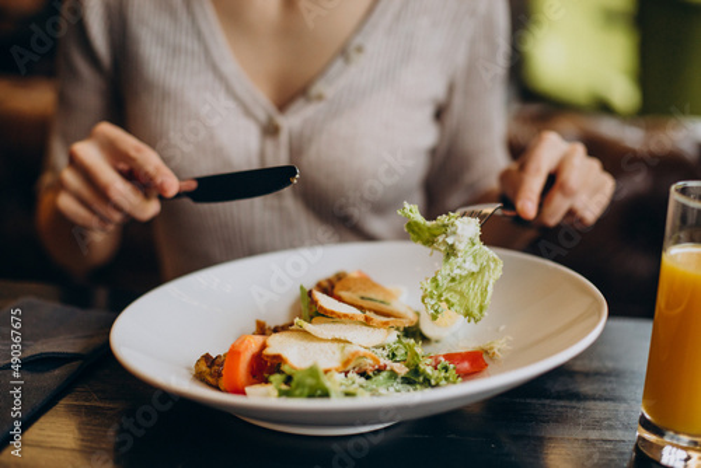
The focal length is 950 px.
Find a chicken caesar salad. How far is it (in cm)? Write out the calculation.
Pixel: (372, 327)
Edge pixels: (212, 386), (501, 271)
Span in pixels = √((501 - 212)² + (386 - 271)²) = 311 px
Real span ≈ 17.7 cm
Depth = focal length · real span / span in pixels = 950 · 17.7 / 311 = 54.1 cm
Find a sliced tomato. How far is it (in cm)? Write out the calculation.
Pixel: (244, 363)
Edge pixels: (232, 393), (257, 335)
Span in pixels = √((257 - 232)² + (393 - 335)²) = 63 px
Real span ≈ 3.4 cm
Depth = focal length · real span / span in pixels = 950 · 3.4 / 63 = 51.3 cm
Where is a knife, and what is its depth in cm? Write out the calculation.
Pixel: (239, 184)
Edge pixels: (174, 196), (299, 175)
Span in pixels = √((299 - 174)² + (196 - 175)²) = 127 px
Real span ≈ 8.2 cm
Depth = focal length · real span / span in pixels = 950 · 8.2 / 127 = 61.3 cm
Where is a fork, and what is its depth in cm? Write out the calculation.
Pixel: (485, 212)
Edge pixels: (456, 212), (515, 212)
Span in pixels = 515 - 456 = 59 px
Real span ≈ 3.7 cm
Depth = focal length · real span / span in pixels = 950 · 3.7 / 59 = 59.6 cm
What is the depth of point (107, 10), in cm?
82.4
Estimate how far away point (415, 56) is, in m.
0.846
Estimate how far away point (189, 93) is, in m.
0.813
